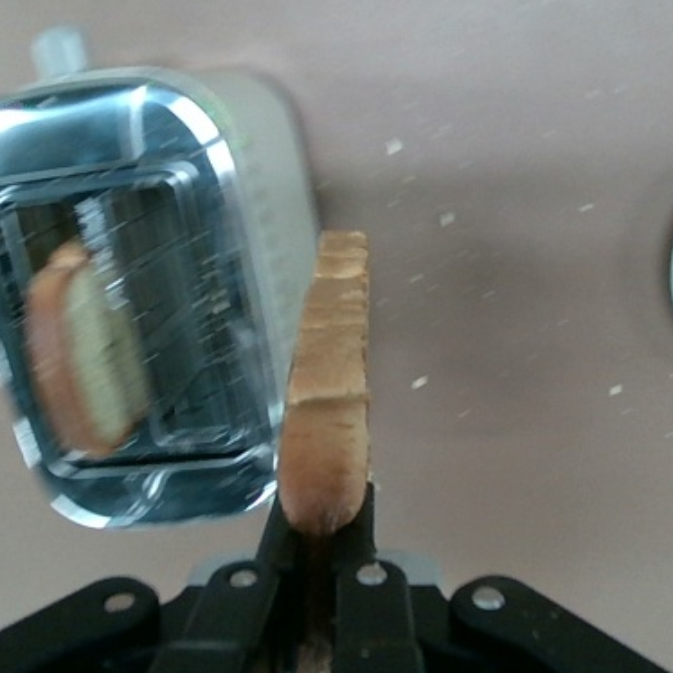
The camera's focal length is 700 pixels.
I need the length of the bread slice at (87,371). A rough figure will do. Reply in plain English.
Answer:
In the real world, the longest dimension of the bread slice at (87,371) is about 11 cm.
